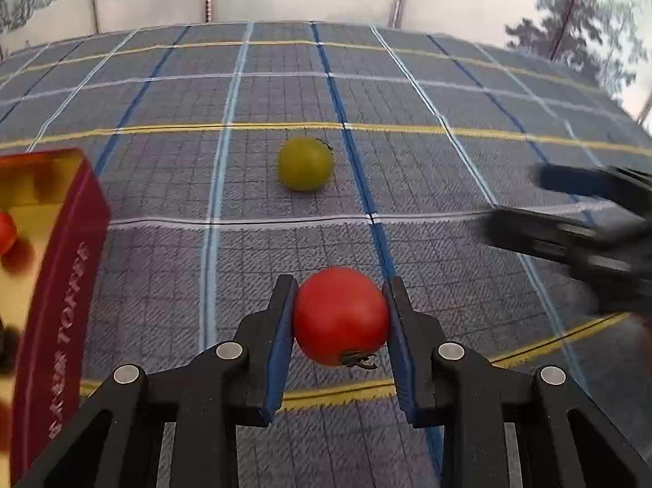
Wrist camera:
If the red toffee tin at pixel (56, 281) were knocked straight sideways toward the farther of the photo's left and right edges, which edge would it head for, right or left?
right
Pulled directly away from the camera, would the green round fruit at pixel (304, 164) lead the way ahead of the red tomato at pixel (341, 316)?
yes
